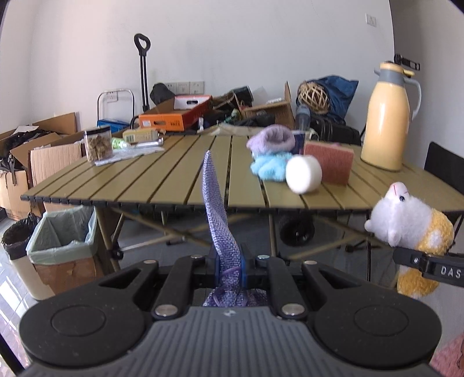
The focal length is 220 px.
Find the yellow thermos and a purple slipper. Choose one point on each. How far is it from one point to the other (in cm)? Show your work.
Yellow thermos: at (387, 116), depth ≈ 44.7 cm
Purple slipper: at (271, 139), depth ≈ 40.9 cm
Difference across the image ≈ 36.1 cm
Depth difference = 44.7 − 40.9 = 3.8 cm
Straight-line distance = √(difference across the image² + depth difference²) = √(36.1² + 3.8²) = 36.3 cm
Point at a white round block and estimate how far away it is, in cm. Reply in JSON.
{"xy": [303, 174], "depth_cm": 32.6}
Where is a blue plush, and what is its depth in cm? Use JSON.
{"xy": [268, 170], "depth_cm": 38.1}
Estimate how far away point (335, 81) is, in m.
1.04
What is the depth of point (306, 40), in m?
1.05
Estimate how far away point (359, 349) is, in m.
0.04
